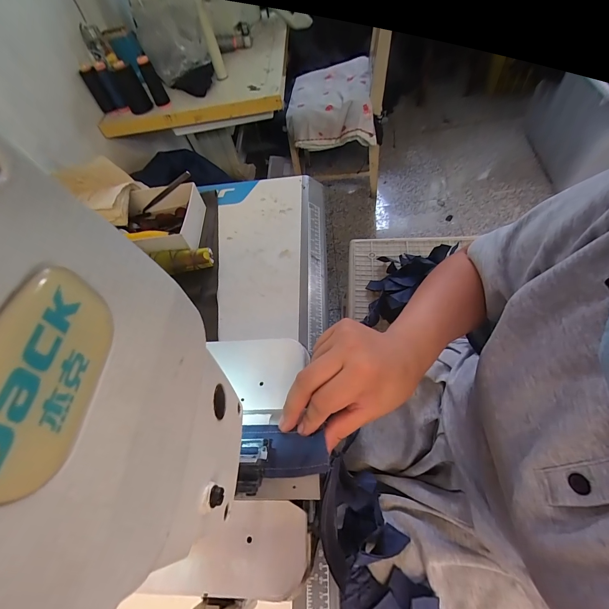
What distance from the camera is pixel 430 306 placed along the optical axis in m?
0.314

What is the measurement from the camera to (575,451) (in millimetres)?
211

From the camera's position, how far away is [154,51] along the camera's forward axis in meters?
0.811

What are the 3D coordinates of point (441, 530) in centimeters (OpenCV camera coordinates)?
(17.9, 29.6, 39.1)

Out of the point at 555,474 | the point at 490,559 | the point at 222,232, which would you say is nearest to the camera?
the point at 555,474

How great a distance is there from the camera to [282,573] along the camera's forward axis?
202 mm

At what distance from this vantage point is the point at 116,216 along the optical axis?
0.481 m

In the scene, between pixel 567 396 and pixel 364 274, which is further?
pixel 364 274

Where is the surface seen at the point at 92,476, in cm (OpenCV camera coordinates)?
(-4.4, 3.6, 6.2)

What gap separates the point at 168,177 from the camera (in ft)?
3.243

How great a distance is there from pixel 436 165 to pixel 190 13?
1.350 m

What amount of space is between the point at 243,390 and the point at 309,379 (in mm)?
75

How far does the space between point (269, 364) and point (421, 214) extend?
148.1 cm

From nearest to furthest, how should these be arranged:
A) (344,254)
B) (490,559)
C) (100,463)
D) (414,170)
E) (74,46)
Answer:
(100,463) → (490,559) → (74,46) → (344,254) → (414,170)

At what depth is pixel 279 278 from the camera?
18.64 inches

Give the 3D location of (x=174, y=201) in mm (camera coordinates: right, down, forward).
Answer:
(-242, -192, 555)

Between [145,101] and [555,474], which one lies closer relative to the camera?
[555,474]

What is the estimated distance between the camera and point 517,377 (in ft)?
0.876

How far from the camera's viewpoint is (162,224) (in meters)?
0.528

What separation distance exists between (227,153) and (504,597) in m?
1.308

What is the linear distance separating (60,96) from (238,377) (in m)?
0.892

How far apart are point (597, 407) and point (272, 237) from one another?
44.2 cm

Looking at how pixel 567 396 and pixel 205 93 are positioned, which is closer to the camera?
pixel 567 396
